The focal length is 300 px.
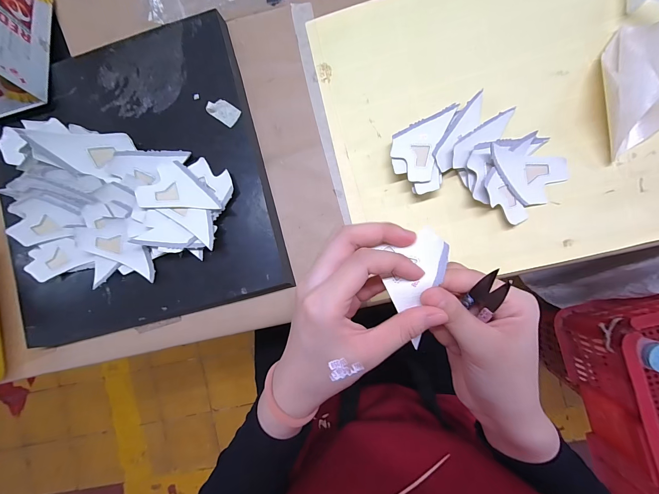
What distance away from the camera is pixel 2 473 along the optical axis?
3.598 feet

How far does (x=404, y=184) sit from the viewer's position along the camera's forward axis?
32.0cm

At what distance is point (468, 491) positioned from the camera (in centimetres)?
24.6

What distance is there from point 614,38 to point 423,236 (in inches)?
11.57

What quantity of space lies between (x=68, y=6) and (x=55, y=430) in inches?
53.35

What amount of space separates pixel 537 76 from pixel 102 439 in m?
1.581

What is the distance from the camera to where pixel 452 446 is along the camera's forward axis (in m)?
0.282

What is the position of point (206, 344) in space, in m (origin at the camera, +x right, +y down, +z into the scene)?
(-0.419, 0.334, 1.033)

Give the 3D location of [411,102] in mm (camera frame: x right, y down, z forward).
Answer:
(87, -153, 320)

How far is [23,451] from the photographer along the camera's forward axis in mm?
1089

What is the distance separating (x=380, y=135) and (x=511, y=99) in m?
0.134

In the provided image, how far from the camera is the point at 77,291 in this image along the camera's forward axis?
32.7cm

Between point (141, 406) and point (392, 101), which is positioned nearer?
point (392, 101)

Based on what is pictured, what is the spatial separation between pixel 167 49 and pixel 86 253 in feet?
0.765

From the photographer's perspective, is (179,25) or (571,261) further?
(179,25)

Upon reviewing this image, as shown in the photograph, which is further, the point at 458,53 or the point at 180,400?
the point at 180,400

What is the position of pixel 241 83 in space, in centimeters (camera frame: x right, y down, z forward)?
(-9.9, -18.3, 34.0)

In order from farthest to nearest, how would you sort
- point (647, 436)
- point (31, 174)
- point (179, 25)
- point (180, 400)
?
1. point (180, 400)
2. point (647, 436)
3. point (179, 25)
4. point (31, 174)

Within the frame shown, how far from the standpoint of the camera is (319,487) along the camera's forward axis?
0.840ft

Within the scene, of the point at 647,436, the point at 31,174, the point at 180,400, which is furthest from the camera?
the point at 180,400

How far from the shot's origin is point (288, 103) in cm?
33.7

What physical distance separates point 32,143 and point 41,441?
1365 millimetres

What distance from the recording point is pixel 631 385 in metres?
0.483
